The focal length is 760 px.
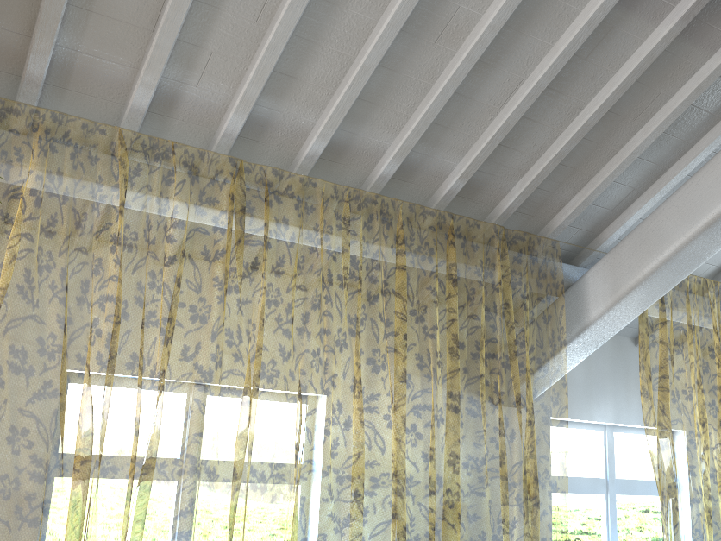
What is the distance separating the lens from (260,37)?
3270 mm

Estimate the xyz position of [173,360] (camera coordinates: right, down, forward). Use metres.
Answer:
(-2.18, 1.04, 9.00)

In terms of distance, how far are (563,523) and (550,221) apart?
18.8ft

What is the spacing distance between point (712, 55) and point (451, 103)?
1363mm

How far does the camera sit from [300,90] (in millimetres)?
3530

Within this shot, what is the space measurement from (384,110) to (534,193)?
3.89 ft

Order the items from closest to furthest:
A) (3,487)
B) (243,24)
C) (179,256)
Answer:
(243,24)
(3,487)
(179,256)

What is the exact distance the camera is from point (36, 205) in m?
9.00

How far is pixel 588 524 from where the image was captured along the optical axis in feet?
18.5

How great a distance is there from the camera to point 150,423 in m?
8.59

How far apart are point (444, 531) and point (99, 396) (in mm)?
5878

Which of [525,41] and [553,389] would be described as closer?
[525,41]

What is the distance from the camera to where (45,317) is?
8.86 metres

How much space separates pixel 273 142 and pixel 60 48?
104cm

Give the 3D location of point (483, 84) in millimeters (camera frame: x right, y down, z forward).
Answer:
(599, -903, 3698)

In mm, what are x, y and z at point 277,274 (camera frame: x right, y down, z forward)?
(-1018, 52, 9414)

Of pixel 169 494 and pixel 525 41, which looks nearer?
pixel 525 41

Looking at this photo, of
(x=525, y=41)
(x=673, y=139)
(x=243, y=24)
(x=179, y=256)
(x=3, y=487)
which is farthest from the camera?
(x=179, y=256)

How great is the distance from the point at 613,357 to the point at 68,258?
601 centimetres

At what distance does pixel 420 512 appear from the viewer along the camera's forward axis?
8.73m

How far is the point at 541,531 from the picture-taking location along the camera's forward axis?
925 centimetres

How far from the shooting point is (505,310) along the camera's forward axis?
47.0 ft

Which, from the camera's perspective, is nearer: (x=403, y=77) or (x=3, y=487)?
(x=403, y=77)
